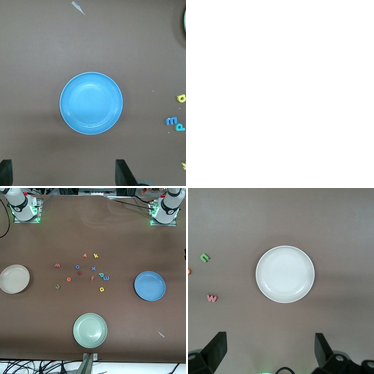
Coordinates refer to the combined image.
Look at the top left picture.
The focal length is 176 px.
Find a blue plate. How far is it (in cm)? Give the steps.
Pixel: (91, 103)
Opposite edges: (59, 103), (122, 103)
Apparent span = 122 - 59 = 63 px
Actual span: about 20.0 cm
Depth = focal length * actual span / apparent span = 176 * 20.0 / 63 = 55.9 cm
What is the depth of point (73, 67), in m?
0.56
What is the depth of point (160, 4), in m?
0.54
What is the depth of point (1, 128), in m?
0.57
